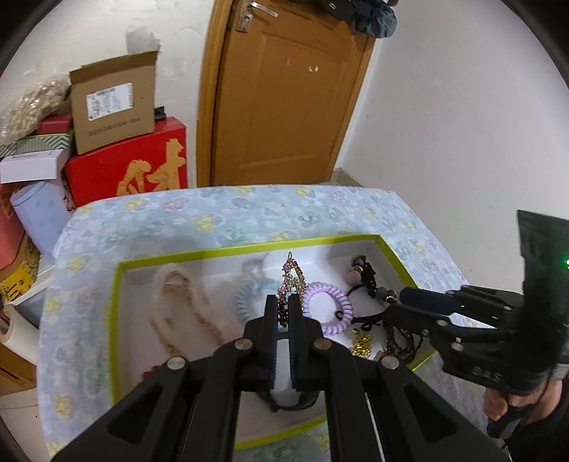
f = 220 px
### Find the distance between the gold charm at x=362, y=343 and the camera. Answer in inches.
~6.9 in

### Camera-to-spot at x=381, y=339 range, in inches?
~7.2 in

### distance from camera to the wooden door at x=285, y=99, in inches?
~32.0 in

### Estimate the extra distance from the camera to the red box at x=127, y=163 compared with the pink beaded hair clip at x=292, y=281. Answer in inches.
~13.2 in

### From this vantage point, how far off is the spot at x=219, y=396, in inches?
~1.8 in

### Can you tell how far the spot at x=343, y=333 is from the camera, in inches?
~7.2 in

### How far off is the spot at x=110, y=319 from whoever took this picture, in inches?
~4.6 in

